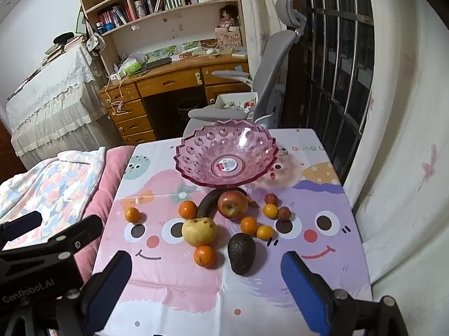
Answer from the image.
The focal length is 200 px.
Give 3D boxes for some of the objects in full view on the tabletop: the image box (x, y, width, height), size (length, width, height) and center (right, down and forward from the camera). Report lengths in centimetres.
dark green avocado: [227, 233, 29, 42]; [7.3, 5.1, 5.1]; [3.7, 17.1, 35.8] cm
yellow pear: [182, 217, 34, 30]; [6.8, 5.0, 6.2]; [-5.0, 14.2, 39.2] cm
red apple: [217, 190, 32, 29]; [6.3, 4.9, 6.0]; [2.0, 9.1, 43.3] cm
pink glass bowl: [174, 120, 104, 67]; [27.4, 22.5, 5.9]; [0.3, -4.1, 56.8] cm

